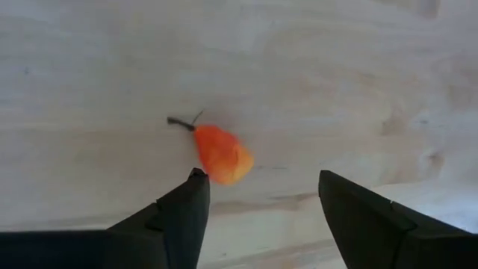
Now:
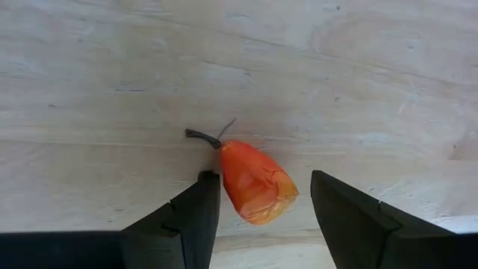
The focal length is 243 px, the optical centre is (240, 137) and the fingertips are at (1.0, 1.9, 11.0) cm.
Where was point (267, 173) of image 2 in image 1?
[231, 148]
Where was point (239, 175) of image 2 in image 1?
[209, 150]
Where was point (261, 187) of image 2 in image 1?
[226, 159]
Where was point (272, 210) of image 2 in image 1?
[235, 173]
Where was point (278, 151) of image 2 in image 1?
[241, 131]
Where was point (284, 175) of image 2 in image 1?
[244, 149]
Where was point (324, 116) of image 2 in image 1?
[275, 104]
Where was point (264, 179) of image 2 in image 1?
[229, 153]
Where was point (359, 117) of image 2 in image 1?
[303, 104]
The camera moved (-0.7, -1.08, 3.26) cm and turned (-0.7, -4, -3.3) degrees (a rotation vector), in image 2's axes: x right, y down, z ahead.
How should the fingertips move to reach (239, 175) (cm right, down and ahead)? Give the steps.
In image 1: (209, 150)
Lens distortion: small
With the camera's turn undone = (209, 150) rotated by (0.7, 4, 3.3) degrees = (226, 146)
Disparity in y = 146 - 175 = -29 px
Pixels from centre = 146 - 137 = 9 px
Depth = (focal length * move down - pixels from centre * move ahead) / disparity = (243 * (-1.08) - 9 * 3.26) / (-29) = (-262.44 - 29.34) / (-29) = -291.78 / (-29) = 10.1 cm
Right of the camera = (x - centre x) * depth / focal length = (239 - 240) * 10.1 / 243 = 0.0 cm
Down from the camera = (y - centre y) * depth / focal length = (175 - 137) * 10.1 / 243 = 1.6 cm
From the fingertips = (right, down, depth) - fingertips = (0.0, 1.6, 10.1) - (1.0, 1.9, 11.0) = (-1.0, -0.3, -0.9) cm
Between the fingers? yes
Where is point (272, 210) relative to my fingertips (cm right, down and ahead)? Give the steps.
In image 1: (235, 173)
Lens distortion: small
With the camera's turn undone = (235, 173) rotated by (0.7, 4, 3.3) degrees = (250, 170)
Disparity in y = 170 - 210 = -40 px
Pixels from centre = 170 - 137 = 33 px
Depth = (focal length * move down - pixels from centre * move ahead) / disparity = (243 * (-1.08) - 33 * 3.26) / (-40) = (-262.44 - 107.58) / (-40) = -370.02 / (-40) = 9.3 cm
Right of the camera = (x - centre x) * depth / focal length = (272 - 240) * 9.3 / 243 = 1.2 cm
Down from the camera = (y - centre y) * depth / focal length = (210 - 137) * 9.3 / 243 = 2.8 cm
From the fingertips = (right, down, depth) - fingertips = (1.2, 2.8, 9.3) - (1.0, 1.9, 11.0) = (0.2, 0.9, -1.7) cm
Between the fingers? yes
